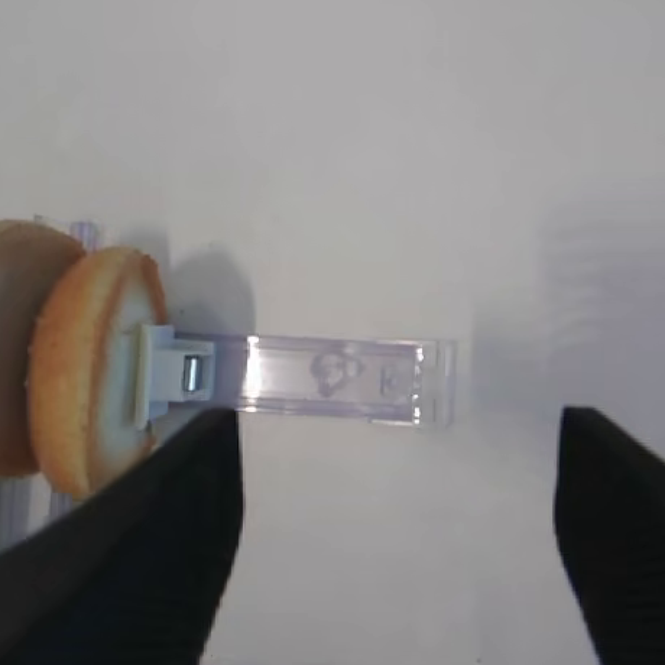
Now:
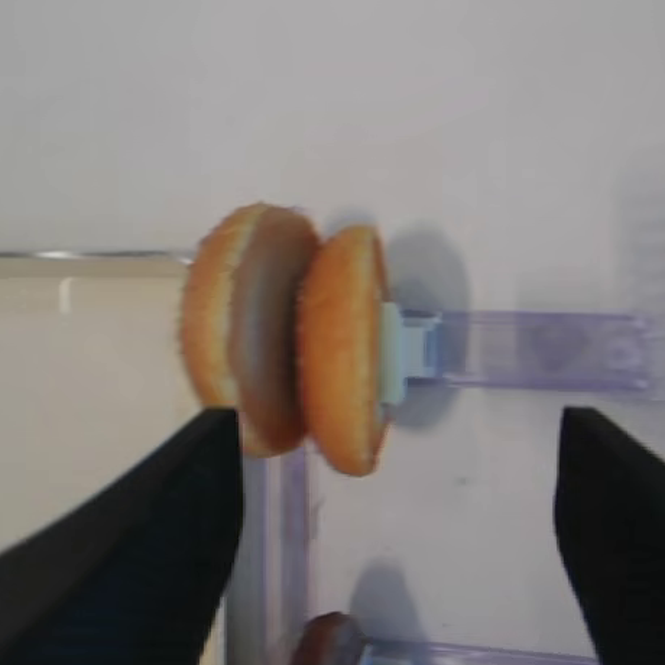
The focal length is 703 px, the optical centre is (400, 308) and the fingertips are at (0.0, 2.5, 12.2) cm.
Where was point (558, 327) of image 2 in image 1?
[336, 355]
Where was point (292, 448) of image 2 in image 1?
[31, 472]
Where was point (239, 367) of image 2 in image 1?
out of view
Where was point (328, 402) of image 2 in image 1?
[45, 426]
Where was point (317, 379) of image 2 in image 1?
[35, 402]
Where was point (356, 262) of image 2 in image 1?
[91, 285]
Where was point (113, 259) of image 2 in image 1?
out of view
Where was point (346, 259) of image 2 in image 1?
[82, 282]
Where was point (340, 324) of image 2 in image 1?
[63, 348]
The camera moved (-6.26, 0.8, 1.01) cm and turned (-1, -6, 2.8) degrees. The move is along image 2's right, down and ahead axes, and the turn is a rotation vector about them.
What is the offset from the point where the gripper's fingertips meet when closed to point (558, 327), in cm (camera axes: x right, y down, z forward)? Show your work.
Match in image 1: (336, 355)
Lens distortion: small
Corrected for the turn = (336, 355) rotated by (1, 6, -2.8) degrees = (412, 344)
Disparity in x = 412 - 558 = -146 px
Pixels from centre = 412 - 400 = 12 px
Depth = (focal length * move right - pixels from centre * move ahead) / disparity = (703 * (-6.26) - 12 * 1.01) / (-146) = (-4400.78 - 12.12) / (-146) = -4412.9 / (-146) = 30.2 cm
Right of the camera = (x - centre x) * depth / focal length = (558 - 400) * 30.2 / 703 = 6.8 cm
Down from the camera = (y - centre y) * depth / focal length = (327 - 308) * 30.2 / 703 = 0.8 cm
From the fingertips = (right, down, depth) - fingertips = (6.8, 0.8, 30.2) - (0.0, 2.5, 12.2) = (6.8, -1.7, 18.0) cm
Between the fingers? no
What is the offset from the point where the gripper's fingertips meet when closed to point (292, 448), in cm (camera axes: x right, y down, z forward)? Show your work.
Match in image 1: (31, 472)
Lens distortion: small
Corrected for the turn = (31, 472) rotated by (1, 6, -2.8) degrees = (129, 467)
Disparity in x = 129 - 292 = -163 px
Pixels from centre = 129 - 400 = -271 px
Depth = (focal length * move right - pixels from centre * move ahead) / disparity = (703 * (-6.26) - (-271) * 1.01) / (-163) = (-4400.78 - (-273.71)) / (-163) = -4127.07 / (-163) = 25.3 cm
Right of the camera = (x - centre x) * depth / focal length = (292 - 400) * 25.3 / 703 = -3.9 cm
Down from the camera = (y - centre y) * depth / focal length = (448 - 308) * 25.3 / 703 = 5.0 cm
From the fingertips = (right, down, depth) - fingertips = (-3.9, 5.0, 25.3) - (0.0, 2.5, 12.2) = (-3.9, 2.5, 13.1) cm
Between the fingers? no
